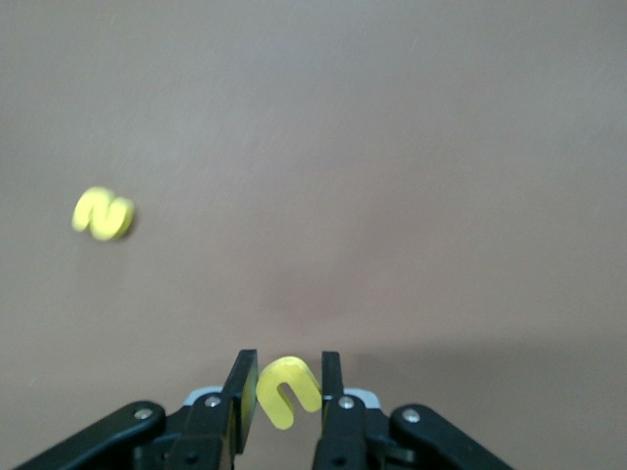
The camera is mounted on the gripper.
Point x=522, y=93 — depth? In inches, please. It's 7 inches away.
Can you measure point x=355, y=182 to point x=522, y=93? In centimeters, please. Looks like 9 centimeters.
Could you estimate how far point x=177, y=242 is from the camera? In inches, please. 8 inches.
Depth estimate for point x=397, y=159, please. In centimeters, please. About 19 centimeters.
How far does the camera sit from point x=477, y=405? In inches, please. Estimated at 7 inches.
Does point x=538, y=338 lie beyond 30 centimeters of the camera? no
